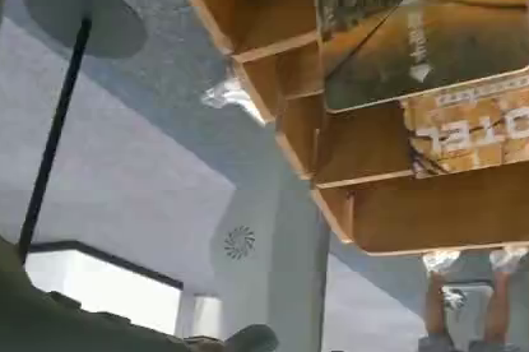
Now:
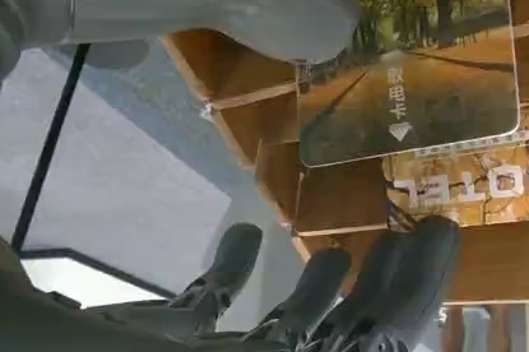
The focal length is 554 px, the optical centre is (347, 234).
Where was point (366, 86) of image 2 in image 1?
[387, 31]
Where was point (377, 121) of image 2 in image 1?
[399, 64]
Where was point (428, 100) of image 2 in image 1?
[447, 42]
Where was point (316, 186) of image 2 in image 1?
[333, 141]
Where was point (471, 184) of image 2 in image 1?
[489, 127]
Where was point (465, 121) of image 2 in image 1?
[483, 60]
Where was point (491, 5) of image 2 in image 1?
out of view
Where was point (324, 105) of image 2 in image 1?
[346, 51]
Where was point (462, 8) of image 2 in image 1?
out of view
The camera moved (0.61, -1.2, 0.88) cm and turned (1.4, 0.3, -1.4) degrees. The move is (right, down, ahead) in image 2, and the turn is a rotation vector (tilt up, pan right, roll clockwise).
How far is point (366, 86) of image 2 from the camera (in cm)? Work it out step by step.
Same point in image 1: (387, 31)
Lens distortion: small
Without the rotation = (387, 31) rotated by (-1.4, -0.3, 1.4) degrees = (388, 47)
Shift in y = 47 - 86 = -39 px
Pixels from centre = 47 - 234 = -187 px
Depth = (focal length × move down - pixels from centre × move ahead) / shift = (554 × (-1.2) - (-187) × 0.88) / (-39) = (-664.8 - (-164.56)) / (-39) = -500.24 / (-39) = 12.8 cm
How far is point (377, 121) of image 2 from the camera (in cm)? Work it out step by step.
Same point in image 1: (399, 64)
Lens distortion: small
Without the rotation = (399, 64) rotated by (-1.4, -0.3, 1.4) degrees = (400, 80)
Shift in y = 80 - 121 = -41 px
Pixels from centre = 80 - 234 = -154 px
Depth = (focal length × move down - pixels from centre × move ahead) / shift = (554 × (-1.2) - (-154) × 0.88) / (-41) = (-664.8 - (-135.52)) / (-41) = -529.28 / (-41) = 12.9 cm
